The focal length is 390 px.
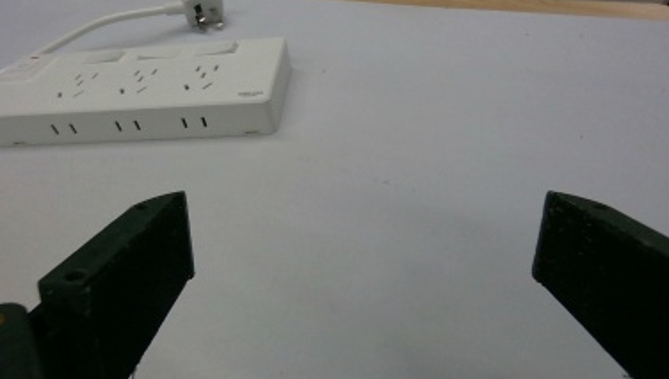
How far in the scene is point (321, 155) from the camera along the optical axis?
21.8 centimetres

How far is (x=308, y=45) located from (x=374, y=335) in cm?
25.1

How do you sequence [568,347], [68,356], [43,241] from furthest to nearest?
[43,241], [568,347], [68,356]

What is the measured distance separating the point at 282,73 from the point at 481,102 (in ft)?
0.430

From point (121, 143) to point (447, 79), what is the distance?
0.220m

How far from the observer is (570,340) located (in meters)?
0.136

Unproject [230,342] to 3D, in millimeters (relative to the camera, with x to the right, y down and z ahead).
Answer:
(-39, 57, 145)

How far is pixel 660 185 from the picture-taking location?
182 millimetres

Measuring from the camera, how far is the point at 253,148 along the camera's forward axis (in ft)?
0.746

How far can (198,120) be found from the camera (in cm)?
23.2

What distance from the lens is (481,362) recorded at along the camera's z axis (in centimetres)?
13.4

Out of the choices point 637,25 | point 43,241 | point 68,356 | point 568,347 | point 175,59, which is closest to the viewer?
point 68,356

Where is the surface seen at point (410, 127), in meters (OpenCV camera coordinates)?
(0.045, -0.037, 0.230)

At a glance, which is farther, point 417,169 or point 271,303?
point 417,169

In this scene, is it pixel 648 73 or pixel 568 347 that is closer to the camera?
pixel 568 347

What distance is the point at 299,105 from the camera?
0.256 m

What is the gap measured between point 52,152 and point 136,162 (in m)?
0.065

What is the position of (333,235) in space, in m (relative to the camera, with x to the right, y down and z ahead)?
(0.000, 0.021, 0.177)

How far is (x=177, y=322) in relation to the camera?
0.499 ft

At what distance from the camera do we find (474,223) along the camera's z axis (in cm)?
17.6

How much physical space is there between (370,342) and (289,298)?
0.037m

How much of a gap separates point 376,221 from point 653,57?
236mm

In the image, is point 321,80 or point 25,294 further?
point 321,80
